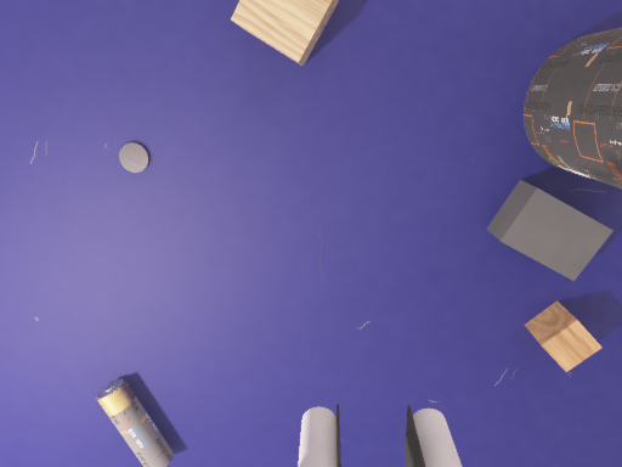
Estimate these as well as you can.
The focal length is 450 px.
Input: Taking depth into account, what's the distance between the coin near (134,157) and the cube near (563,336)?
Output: My estimate is 28.0 cm.
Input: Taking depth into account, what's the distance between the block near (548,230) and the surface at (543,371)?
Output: My estimate is 11.3 cm.
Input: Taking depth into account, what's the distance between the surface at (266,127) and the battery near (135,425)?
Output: My estimate is 22.3 cm.
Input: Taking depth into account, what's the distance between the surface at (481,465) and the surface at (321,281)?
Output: My estimate is 18.8 cm.
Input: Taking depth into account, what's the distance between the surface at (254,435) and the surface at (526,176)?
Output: My estimate is 25.9 cm.
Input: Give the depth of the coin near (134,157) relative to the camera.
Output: The coin near (134,157) sits about 27.5 cm away.
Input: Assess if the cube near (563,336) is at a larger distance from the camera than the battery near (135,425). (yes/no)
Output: No
